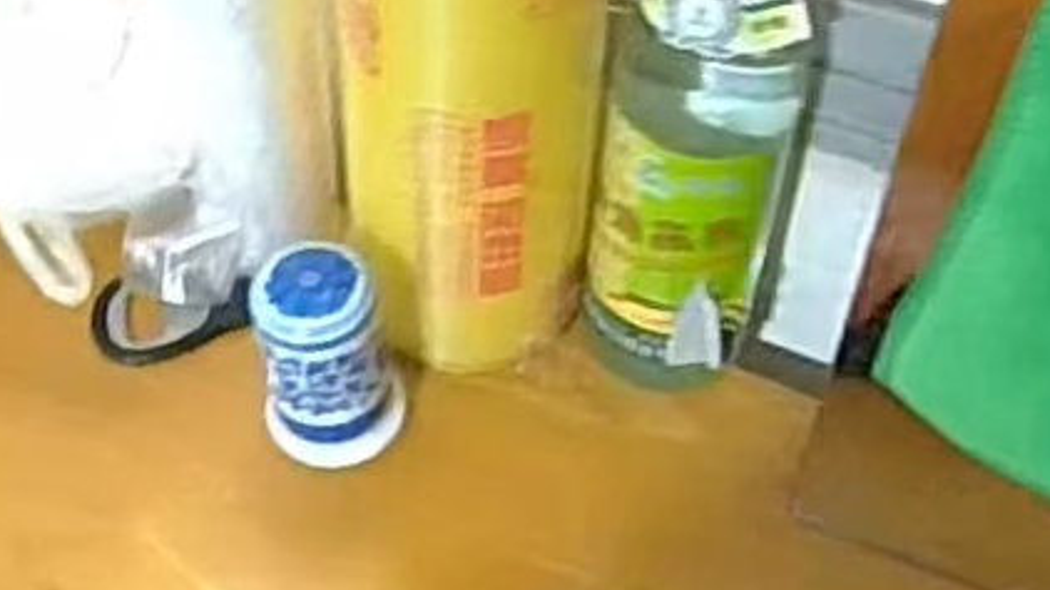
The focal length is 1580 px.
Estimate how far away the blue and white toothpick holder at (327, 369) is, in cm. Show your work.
Endpoints: (291, 245), (358, 466)
Actual span ≈ 8.4 cm
Span in pixels = √((358 − 291)² + (466 − 245)²) = 231 px
Distance = focal length × actual span / span in pixels = 1580 × 8.4 / 231 = 57.5 cm
